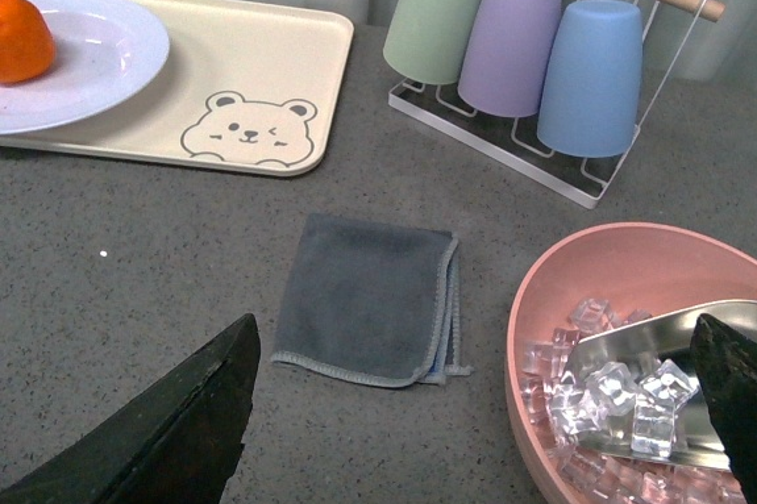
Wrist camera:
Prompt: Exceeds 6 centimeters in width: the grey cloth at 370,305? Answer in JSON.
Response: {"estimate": true}

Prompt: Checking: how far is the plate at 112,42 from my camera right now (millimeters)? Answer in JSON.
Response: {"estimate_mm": 534}

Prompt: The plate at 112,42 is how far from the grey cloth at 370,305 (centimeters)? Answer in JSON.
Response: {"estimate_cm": 40.6}

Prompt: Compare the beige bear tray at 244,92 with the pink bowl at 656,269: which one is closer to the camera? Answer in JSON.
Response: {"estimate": "pink bowl"}

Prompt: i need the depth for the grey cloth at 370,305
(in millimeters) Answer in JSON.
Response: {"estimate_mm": 368}

